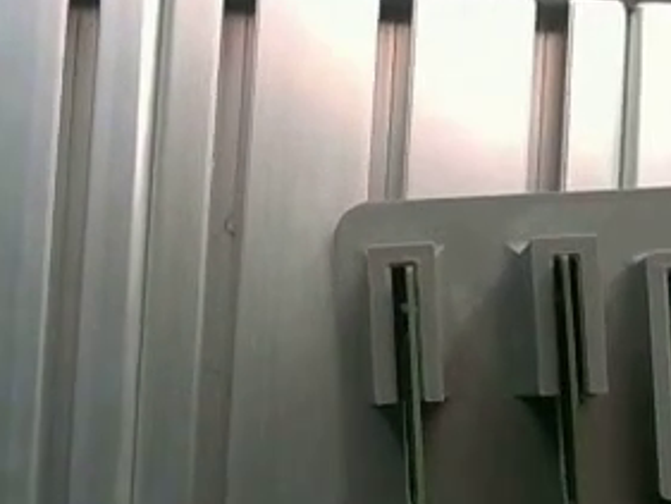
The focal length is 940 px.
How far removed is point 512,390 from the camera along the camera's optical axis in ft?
0.733

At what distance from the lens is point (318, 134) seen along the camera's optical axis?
0.244 metres

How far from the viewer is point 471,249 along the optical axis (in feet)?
0.756

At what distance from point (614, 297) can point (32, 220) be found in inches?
5.77

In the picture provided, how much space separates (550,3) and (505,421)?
0.109 metres

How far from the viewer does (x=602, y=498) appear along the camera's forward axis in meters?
0.218

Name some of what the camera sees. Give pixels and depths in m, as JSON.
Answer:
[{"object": "ram", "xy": [414, 483], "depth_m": 0.204}]

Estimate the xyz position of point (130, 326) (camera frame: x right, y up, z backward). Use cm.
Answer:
(-5.1, -1.9, -24.0)

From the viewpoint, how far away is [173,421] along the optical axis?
9.25 inches

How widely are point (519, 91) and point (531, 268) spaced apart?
0.179 ft

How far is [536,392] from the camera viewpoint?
0.208 metres

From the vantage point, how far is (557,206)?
0.231 metres

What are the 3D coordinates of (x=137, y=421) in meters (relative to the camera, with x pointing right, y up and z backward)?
(-0.049, -0.043, -0.236)

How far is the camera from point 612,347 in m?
0.223

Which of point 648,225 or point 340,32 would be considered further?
point 340,32

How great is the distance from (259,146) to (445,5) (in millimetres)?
60
